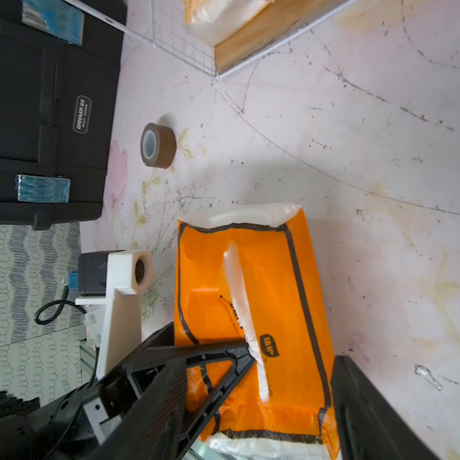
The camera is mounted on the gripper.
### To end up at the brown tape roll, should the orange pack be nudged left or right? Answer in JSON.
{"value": "left"}

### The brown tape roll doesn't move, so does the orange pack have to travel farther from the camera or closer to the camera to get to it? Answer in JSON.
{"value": "farther"}

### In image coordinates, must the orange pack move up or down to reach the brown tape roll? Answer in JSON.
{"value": "up"}

